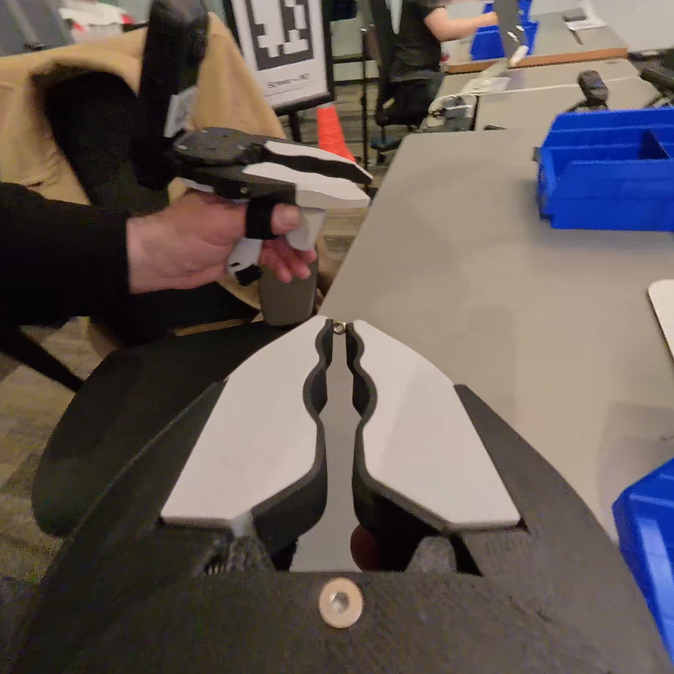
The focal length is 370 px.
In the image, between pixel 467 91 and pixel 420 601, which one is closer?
pixel 420 601

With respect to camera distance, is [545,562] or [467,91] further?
[467,91]

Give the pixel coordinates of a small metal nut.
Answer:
(337, 327)

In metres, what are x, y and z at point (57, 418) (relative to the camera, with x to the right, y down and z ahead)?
(-1.123, 0.331, 1.492)

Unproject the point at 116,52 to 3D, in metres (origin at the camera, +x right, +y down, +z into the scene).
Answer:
(-0.268, -0.348, 0.462)

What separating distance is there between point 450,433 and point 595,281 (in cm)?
49.1

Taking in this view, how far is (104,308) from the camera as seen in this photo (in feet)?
1.117

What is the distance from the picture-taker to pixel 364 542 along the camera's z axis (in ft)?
0.910

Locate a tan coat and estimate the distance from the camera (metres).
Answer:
(22, 105), 0.469 metres

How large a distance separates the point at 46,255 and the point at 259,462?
0.321m

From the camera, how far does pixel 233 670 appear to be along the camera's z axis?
4.3 cm

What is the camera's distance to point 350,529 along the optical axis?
0.292m

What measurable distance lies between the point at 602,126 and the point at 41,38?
6.767 ft

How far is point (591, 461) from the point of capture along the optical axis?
0.302 metres

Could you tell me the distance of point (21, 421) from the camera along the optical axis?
151.3cm

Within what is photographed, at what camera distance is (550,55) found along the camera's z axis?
66.43 inches

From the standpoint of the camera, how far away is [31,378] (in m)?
1.689

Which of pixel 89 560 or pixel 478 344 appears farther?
pixel 478 344

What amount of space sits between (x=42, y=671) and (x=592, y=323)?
0.491 metres
